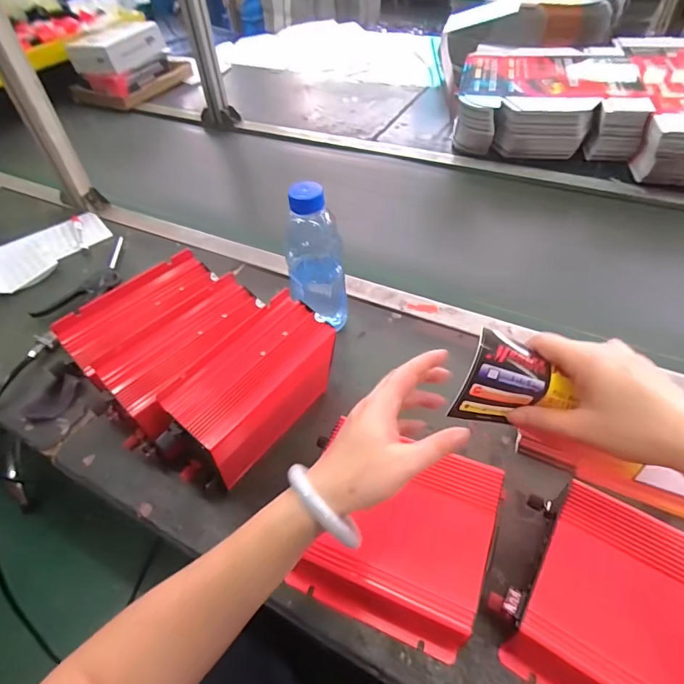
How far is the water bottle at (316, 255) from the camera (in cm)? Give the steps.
Edge pixels: (307, 180), (320, 319)
Actual size ≈ 18.1 cm
Apparent size = √((320 - 307)² + (319 - 180)²) = 140 px
Focal length ≈ 430 px
Depth = focal length · actual size / apparent size = 430 · 18.1 / 140 = 55.6 cm
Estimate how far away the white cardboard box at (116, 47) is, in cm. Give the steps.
Edge pixels: (72, 64), (162, 34)
Actual size ≈ 27.5 cm
Apparent size = √((162 - 72)² + (64 - 34)²) = 95 px
Depth = focal length · actual size / apparent size = 430 · 27.5 / 95 = 124.5 cm
